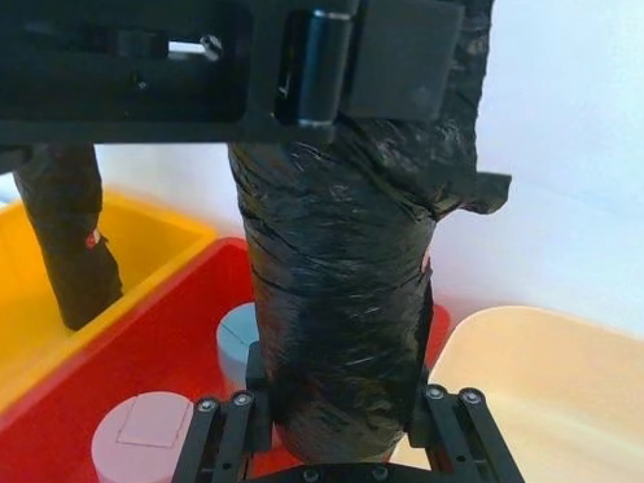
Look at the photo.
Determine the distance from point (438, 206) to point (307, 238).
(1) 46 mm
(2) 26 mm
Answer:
2
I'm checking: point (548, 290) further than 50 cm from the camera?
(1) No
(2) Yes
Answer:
1
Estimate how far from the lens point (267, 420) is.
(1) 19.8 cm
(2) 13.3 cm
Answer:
2
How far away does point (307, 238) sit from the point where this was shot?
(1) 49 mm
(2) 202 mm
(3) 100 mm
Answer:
3
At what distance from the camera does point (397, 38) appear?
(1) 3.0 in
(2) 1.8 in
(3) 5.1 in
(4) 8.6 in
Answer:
1
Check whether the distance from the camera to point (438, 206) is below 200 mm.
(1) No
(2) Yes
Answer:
2
